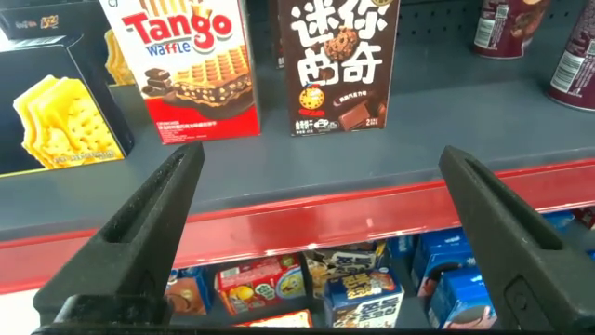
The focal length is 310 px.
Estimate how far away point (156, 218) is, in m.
0.086
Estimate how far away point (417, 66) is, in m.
0.402
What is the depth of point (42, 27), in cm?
36.3
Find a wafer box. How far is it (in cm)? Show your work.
Location: (191, 64)
Opposite edges: (132, 72), (252, 60)
Apparent size = √((252 - 132)² + (72 - 60)²) = 121 px
Actual size ≈ 10.2 cm
Depth = focal length × actual size / apparent size = 310 × 10.2 / 121 = 26.1 cm
